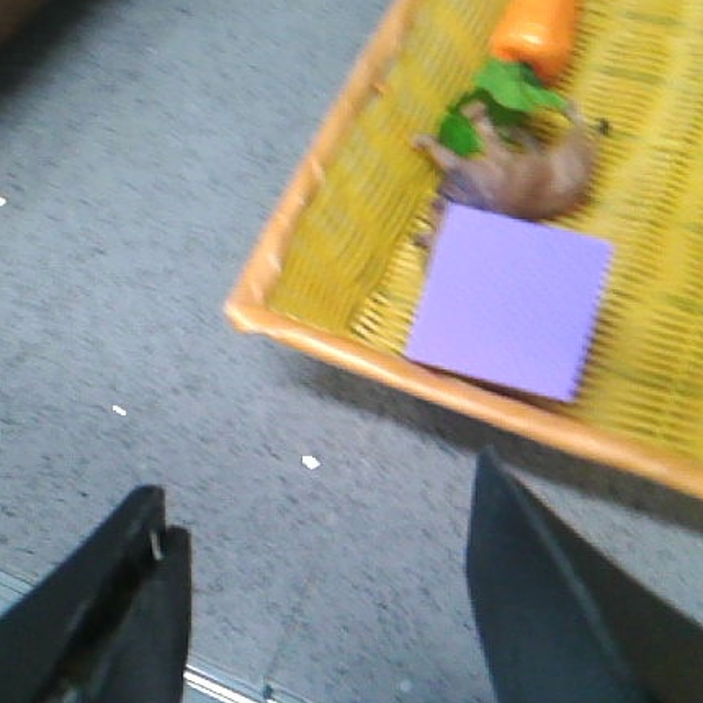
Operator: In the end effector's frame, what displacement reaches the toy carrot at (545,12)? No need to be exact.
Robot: Right by 5 inches, up by 3 inches and forward by 14 inches.
